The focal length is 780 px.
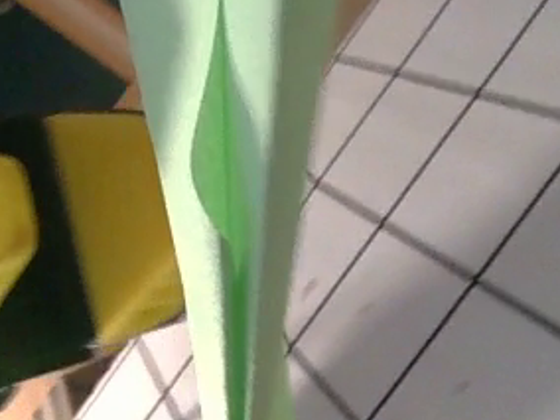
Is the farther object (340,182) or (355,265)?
(340,182)

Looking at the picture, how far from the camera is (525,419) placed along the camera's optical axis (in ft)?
1.147

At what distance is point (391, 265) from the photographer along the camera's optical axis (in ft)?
1.566

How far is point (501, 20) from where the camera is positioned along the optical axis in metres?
0.528

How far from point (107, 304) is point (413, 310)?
30.0 centimetres

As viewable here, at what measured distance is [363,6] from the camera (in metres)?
0.695

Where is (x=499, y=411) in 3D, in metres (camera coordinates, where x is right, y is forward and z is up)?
(0.101, 0.361, -0.093)

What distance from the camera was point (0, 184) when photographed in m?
0.119

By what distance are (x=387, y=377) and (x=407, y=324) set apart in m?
0.032

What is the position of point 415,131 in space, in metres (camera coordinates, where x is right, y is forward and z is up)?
(0.090, 0.536, 0.052)

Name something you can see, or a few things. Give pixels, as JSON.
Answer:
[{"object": "paper", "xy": [241, 75]}]

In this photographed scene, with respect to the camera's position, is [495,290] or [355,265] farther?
[355,265]

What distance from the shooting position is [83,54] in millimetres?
687

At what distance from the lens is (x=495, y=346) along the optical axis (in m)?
0.384

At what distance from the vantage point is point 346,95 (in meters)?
0.634

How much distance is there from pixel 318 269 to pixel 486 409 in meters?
0.187

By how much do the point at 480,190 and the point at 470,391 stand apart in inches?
4.95
